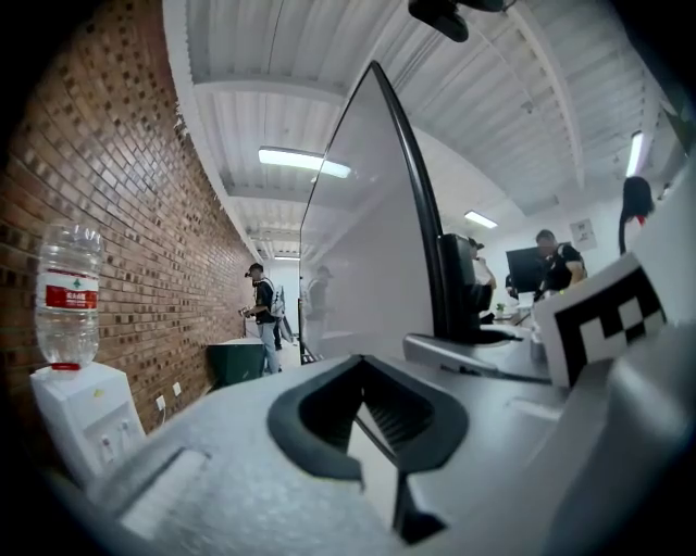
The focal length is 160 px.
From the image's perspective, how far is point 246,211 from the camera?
98.02 inches

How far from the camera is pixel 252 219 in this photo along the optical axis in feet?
9.200

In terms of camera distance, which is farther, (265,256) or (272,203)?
(265,256)

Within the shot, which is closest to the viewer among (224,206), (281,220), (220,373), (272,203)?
(220,373)

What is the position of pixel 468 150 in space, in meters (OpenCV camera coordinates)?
(1.377, -1.483, 1.405)

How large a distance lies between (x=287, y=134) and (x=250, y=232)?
8.041 feet

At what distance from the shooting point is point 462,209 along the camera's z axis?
8.564 feet

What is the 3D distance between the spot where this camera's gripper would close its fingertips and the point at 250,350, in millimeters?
2023

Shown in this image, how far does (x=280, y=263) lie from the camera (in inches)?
136.88

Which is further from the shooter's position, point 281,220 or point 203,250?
point 281,220

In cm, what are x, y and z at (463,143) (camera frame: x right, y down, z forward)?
(126.6, -149.0, 132.9)

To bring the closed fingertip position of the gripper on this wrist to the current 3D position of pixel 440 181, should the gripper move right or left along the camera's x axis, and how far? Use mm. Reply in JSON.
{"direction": "right", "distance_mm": 1272}

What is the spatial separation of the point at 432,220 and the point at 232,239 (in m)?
2.849

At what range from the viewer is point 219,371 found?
1.337 m

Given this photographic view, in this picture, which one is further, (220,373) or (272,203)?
(272,203)

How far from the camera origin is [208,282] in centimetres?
148.2

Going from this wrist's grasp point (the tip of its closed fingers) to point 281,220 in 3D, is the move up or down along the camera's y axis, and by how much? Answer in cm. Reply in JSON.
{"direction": "up", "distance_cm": 112.6}

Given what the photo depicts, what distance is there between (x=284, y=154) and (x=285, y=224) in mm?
2091

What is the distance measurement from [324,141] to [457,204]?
7.916 feet

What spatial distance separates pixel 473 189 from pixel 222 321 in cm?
411.7

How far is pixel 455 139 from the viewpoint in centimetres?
129.9

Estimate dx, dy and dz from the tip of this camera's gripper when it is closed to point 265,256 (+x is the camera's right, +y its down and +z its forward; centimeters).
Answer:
(-192.4, -47.2, 330.4)

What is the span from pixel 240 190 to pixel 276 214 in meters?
0.850

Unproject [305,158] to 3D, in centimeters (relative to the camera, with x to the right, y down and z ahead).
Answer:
(-41.4, -105.1, 125.0)

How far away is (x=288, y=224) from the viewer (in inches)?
123.37

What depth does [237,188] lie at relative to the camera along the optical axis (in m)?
1.914

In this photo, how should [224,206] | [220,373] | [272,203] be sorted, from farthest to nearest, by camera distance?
1. [272,203]
2. [224,206]
3. [220,373]
